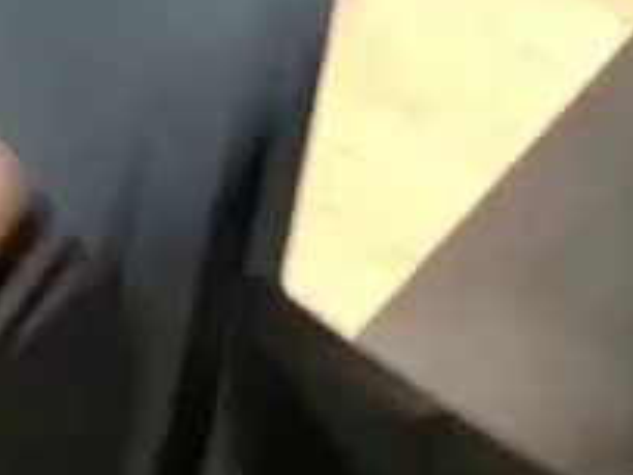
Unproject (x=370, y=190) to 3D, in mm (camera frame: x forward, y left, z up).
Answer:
(326, -15, 15)

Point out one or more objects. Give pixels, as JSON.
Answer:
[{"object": "cloth", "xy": [144, 206]}]

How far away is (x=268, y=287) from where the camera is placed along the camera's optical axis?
10.2 cm

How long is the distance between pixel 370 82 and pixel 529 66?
0.053m

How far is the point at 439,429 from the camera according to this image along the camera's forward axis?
0.076 metres

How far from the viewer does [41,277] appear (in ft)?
0.896

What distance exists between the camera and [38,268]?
27.5 cm

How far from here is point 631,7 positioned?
0.333 m

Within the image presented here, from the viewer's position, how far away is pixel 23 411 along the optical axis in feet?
0.230

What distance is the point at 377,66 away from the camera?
30.5 centimetres

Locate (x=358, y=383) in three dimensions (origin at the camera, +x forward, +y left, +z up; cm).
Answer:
(8.2, -0.3, -1.1)

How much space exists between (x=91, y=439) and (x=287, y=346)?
0.078ft

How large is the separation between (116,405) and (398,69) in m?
0.243

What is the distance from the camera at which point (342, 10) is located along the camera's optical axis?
292 mm
